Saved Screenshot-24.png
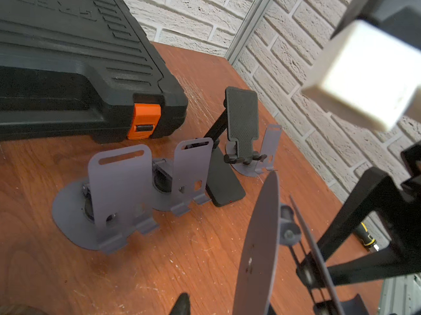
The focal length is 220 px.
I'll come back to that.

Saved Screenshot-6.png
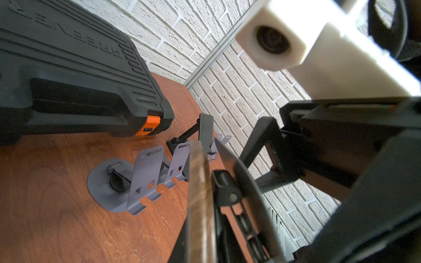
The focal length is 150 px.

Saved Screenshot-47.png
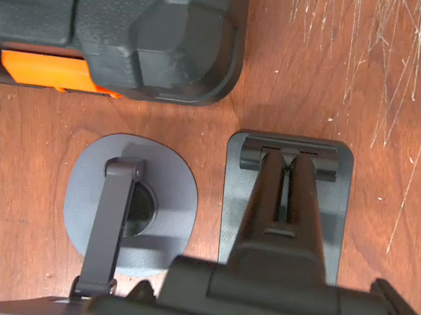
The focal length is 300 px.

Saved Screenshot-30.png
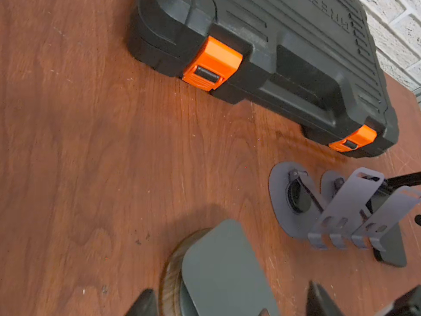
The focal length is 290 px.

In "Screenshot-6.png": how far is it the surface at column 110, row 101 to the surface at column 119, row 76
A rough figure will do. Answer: 5 cm
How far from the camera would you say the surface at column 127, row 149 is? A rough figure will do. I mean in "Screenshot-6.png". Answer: 29 cm
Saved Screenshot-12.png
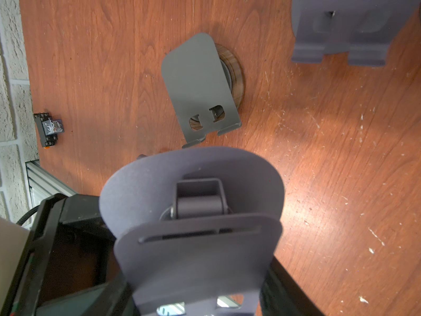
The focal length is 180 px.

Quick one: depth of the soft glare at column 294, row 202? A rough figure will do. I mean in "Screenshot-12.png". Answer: 20 cm
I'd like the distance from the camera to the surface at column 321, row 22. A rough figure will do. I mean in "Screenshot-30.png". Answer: 35 cm
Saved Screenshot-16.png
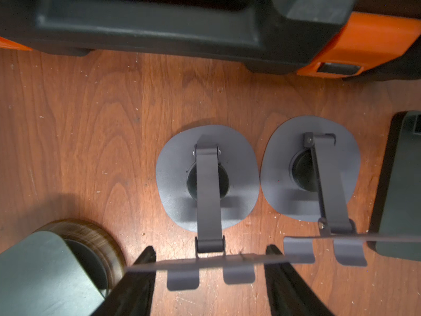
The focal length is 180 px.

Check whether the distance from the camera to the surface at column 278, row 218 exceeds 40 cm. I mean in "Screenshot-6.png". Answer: yes
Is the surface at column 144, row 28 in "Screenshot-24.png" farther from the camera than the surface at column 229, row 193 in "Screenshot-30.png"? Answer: yes
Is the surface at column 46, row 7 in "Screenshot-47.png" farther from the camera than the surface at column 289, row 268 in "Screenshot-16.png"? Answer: yes
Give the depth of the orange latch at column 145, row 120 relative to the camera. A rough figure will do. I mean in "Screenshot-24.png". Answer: 29 cm
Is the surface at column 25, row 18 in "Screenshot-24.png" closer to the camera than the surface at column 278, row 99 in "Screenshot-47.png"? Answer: no
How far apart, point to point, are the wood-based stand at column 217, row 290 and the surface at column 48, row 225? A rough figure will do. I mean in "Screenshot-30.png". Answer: 12 cm
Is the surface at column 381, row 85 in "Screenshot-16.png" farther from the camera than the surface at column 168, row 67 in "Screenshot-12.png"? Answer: no
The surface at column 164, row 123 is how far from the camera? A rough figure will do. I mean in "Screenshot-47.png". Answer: 19 cm
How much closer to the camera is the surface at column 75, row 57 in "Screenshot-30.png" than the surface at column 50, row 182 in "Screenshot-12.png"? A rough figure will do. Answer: 21 cm
